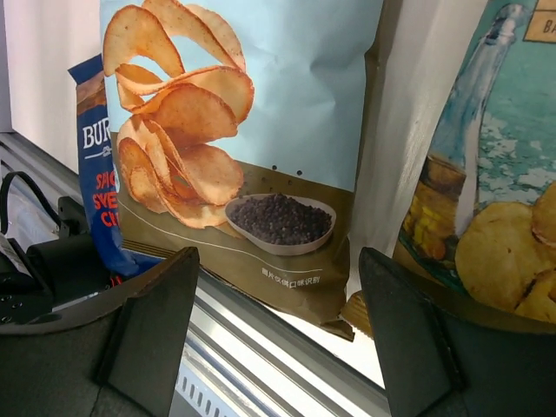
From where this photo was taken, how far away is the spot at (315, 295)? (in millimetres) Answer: around 166 millimetres
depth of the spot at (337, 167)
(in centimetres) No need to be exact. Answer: around 15 centimetres
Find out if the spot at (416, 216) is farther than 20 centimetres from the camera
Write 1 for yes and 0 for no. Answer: 0
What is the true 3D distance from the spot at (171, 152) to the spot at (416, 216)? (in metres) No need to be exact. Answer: around 0.11 metres
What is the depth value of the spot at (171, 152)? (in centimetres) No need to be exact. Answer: around 16 centimetres
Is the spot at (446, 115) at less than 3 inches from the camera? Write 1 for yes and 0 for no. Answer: 0
